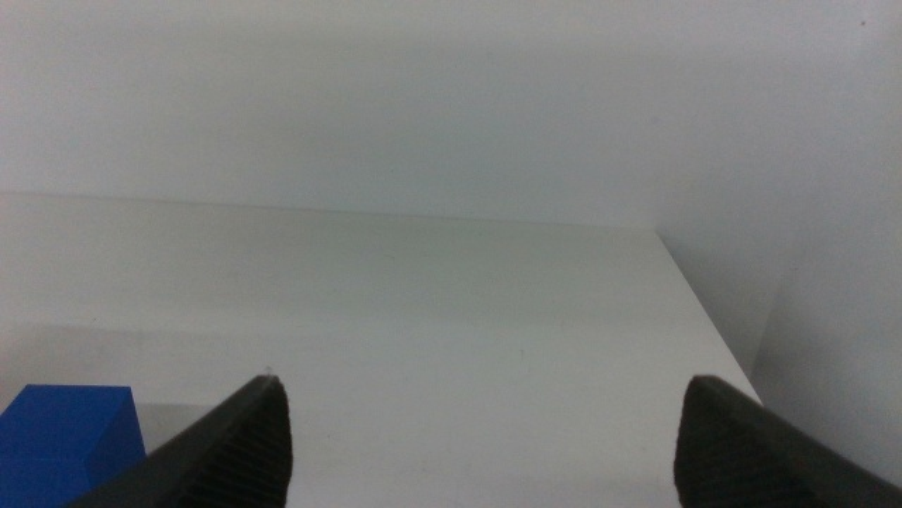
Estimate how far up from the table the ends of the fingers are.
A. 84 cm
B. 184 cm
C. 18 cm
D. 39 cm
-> C
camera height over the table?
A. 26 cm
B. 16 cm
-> A
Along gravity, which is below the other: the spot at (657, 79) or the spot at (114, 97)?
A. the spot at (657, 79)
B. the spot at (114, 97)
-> B
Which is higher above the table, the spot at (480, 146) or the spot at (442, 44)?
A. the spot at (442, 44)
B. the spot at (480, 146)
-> A
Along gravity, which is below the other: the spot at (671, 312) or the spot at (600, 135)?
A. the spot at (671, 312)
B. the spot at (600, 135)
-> A
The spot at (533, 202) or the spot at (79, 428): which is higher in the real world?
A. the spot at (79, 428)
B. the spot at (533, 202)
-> A
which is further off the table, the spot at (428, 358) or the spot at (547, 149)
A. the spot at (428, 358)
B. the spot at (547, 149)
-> B
